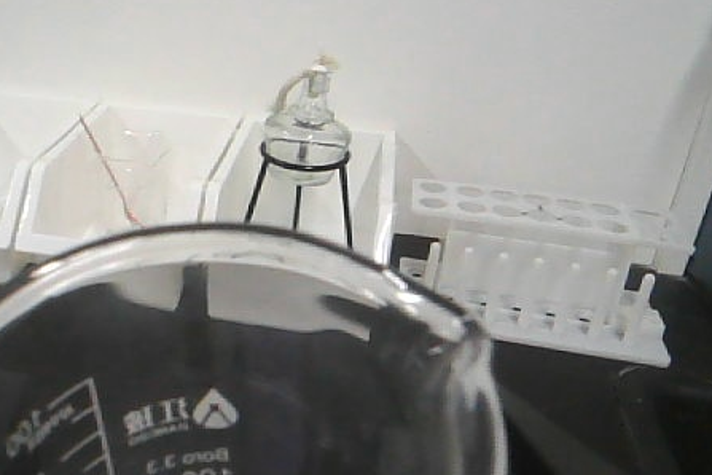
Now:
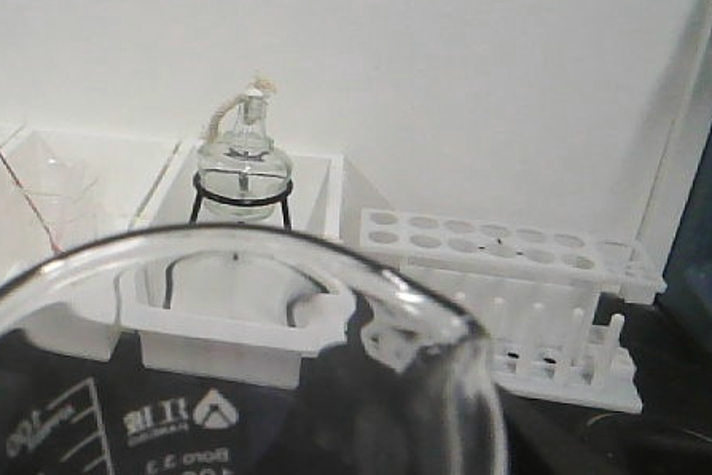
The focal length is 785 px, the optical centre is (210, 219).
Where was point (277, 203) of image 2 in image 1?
[336, 169]
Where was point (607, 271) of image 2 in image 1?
[642, 236]
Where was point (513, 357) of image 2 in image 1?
[551, 316]
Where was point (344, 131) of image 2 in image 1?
[397, 108]
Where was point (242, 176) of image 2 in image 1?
[304, 145]
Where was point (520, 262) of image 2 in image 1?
[559, 226]
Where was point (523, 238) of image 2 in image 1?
[562, 206]
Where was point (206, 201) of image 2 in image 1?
[271, 167]
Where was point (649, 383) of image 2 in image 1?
[676, 341]
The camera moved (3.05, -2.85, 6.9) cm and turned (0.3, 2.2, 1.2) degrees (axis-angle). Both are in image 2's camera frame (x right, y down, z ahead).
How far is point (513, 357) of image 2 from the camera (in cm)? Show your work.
Match in image 1: (551, 316)
Lens distortion: small
Corrected for the turn = (551, 316) rotated by (-0.3, -2.2, -1.2) degrees = (518, 312)
Disparity in y = 312 - 357 = -45 px
Pixels from centre = 312 - 219 = 93 px
Depth = (focal length · move down - pixels from centre · move ahead) / disparity = (785 · (-2.85) - 93 · 6.9) / (-45) = (-2237.25 - 641.7) / (-45) = -2878.95 / (-45) = 64.0 cm
